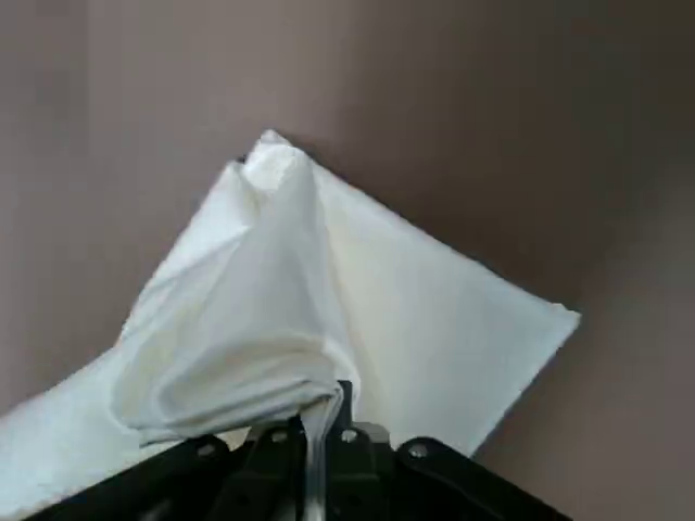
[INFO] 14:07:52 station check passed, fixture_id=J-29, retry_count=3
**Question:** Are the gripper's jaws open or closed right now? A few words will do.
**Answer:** Closed, pinching the fabric

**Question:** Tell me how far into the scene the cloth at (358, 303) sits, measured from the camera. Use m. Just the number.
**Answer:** 0.184

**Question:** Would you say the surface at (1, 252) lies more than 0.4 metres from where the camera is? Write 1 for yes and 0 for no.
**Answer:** 0

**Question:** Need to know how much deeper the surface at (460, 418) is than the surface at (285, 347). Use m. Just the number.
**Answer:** 0.064

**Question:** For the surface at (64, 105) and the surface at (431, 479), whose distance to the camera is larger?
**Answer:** surface at (64, 105)

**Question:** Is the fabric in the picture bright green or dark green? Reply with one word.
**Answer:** White

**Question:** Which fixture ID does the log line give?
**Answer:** The fixture ID in the log line is J-29.

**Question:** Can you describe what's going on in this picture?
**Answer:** A black gripper at the bottom of the view is pinching a piece of white fabric, which is bunched and folded where it is held. One corner of the fabric points off to the right. The background is a plain, brownish surface with a darker shadowy area toward the upper right.

